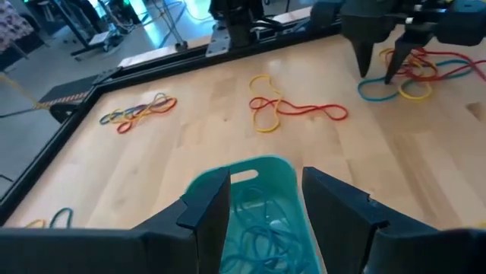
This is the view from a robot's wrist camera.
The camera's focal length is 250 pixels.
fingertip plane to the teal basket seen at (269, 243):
0.09 m
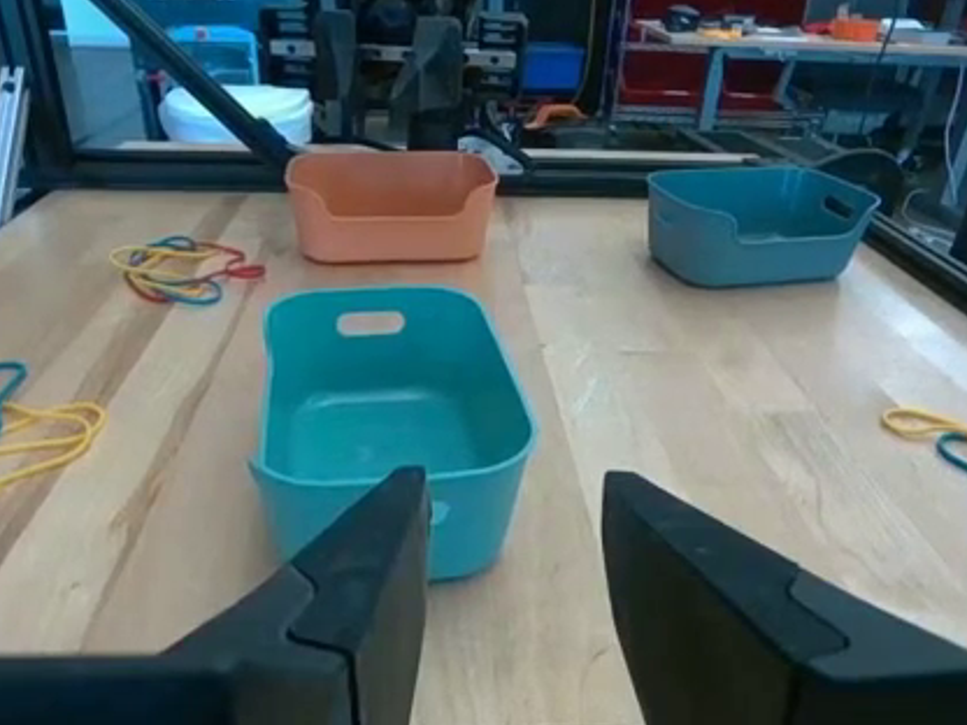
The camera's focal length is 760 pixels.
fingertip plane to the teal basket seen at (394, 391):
0.27 m
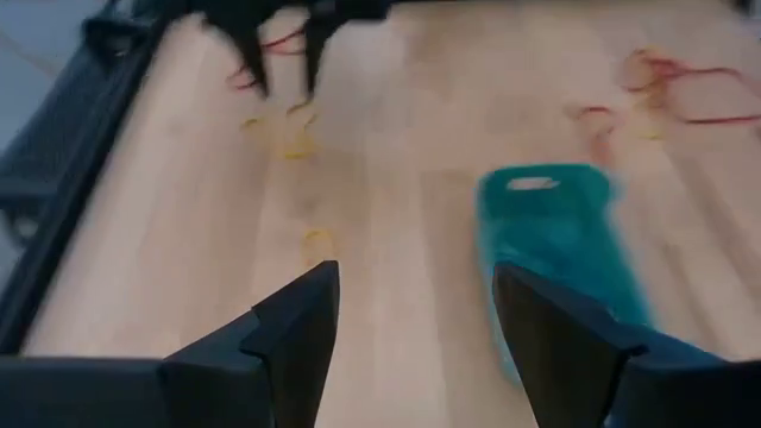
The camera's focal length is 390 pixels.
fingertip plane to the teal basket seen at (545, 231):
0.19 m
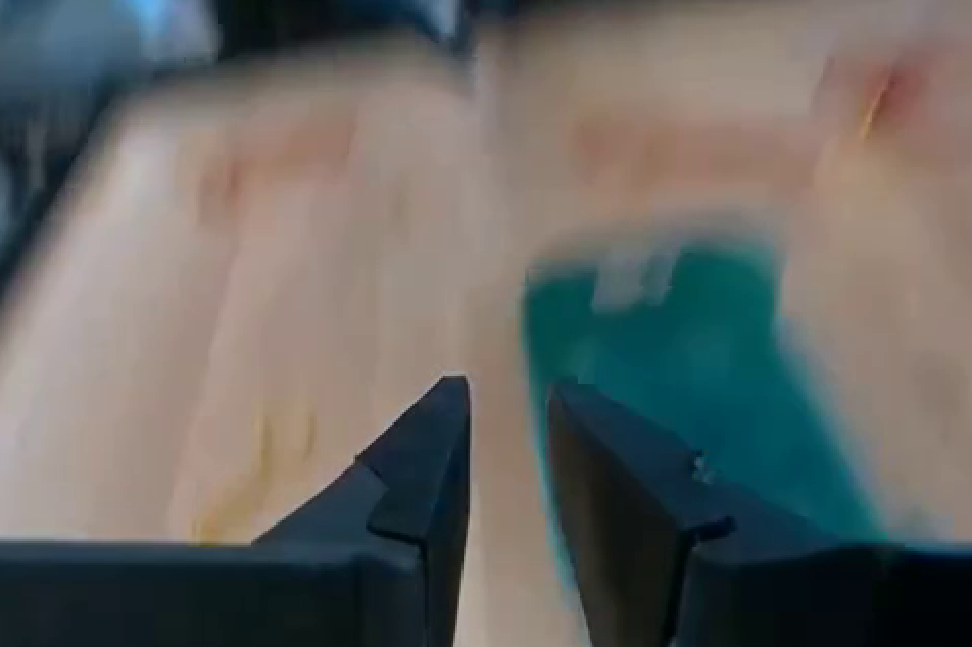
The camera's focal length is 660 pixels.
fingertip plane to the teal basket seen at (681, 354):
0.16 m
